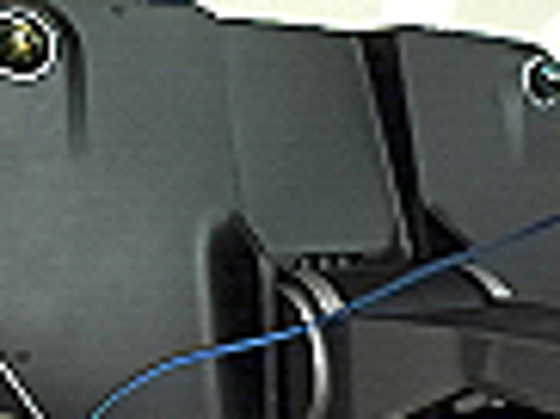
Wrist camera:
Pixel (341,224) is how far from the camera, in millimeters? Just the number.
546
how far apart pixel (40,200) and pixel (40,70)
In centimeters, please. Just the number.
10.0
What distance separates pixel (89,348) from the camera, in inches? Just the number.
15.4
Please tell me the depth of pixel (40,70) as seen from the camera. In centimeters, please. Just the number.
40.6
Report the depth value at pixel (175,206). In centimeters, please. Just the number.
44.1
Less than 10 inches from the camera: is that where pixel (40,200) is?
Nope
